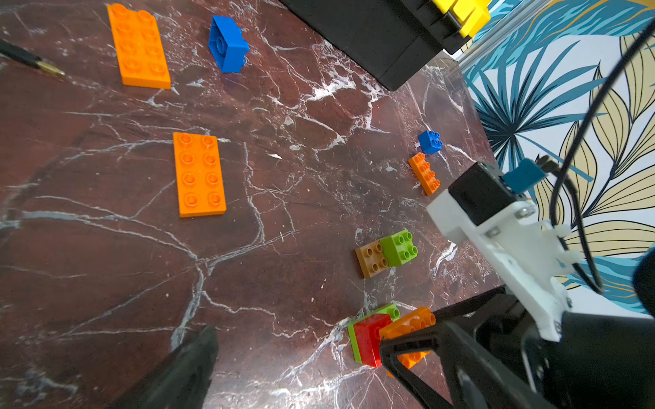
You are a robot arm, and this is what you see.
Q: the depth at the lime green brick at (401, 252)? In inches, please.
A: 10.0 inches
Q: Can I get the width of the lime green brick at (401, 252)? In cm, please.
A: 3.6 centimeters
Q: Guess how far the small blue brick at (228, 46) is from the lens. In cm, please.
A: 21.0 centimeters
